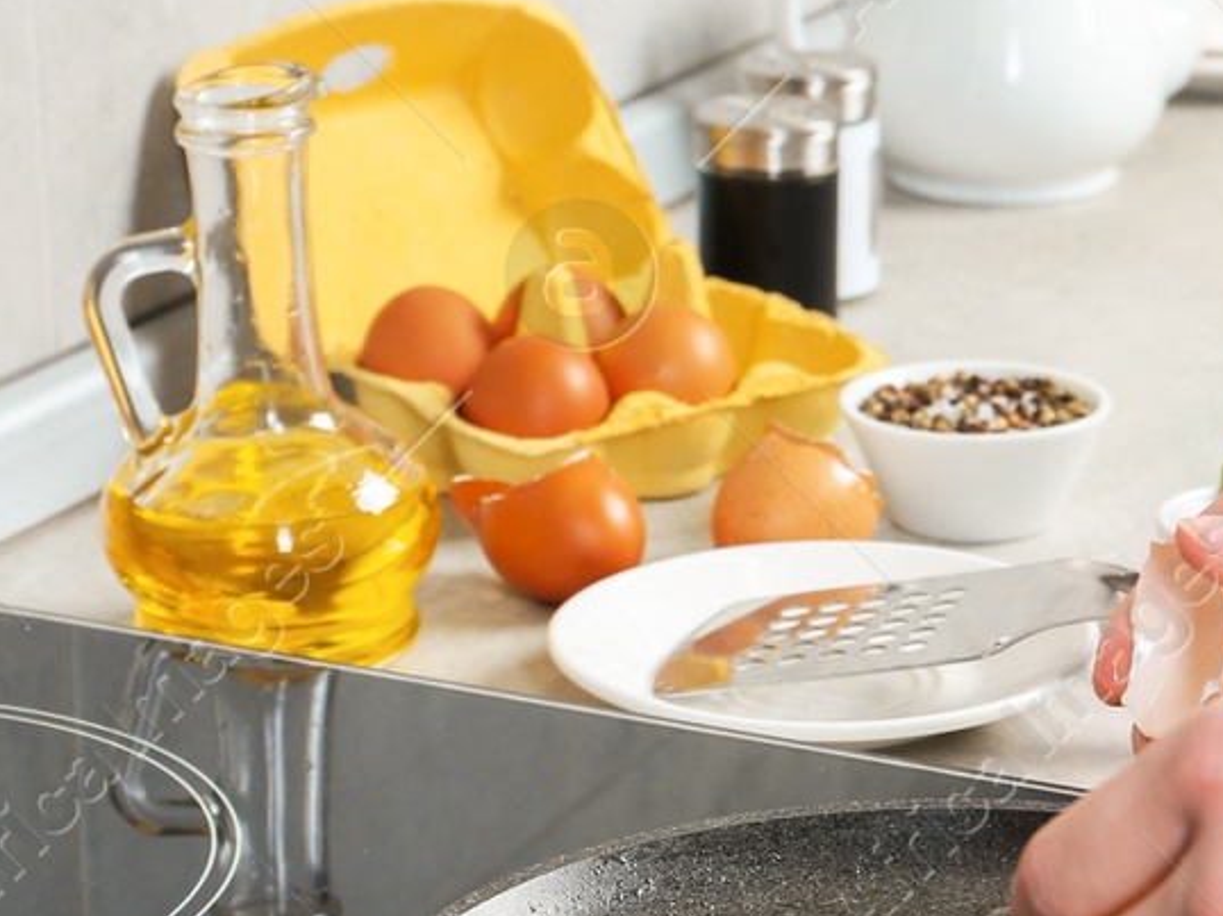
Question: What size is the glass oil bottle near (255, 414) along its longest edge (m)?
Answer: 0.15

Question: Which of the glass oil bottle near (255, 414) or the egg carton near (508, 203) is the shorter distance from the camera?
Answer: glass oil bottle

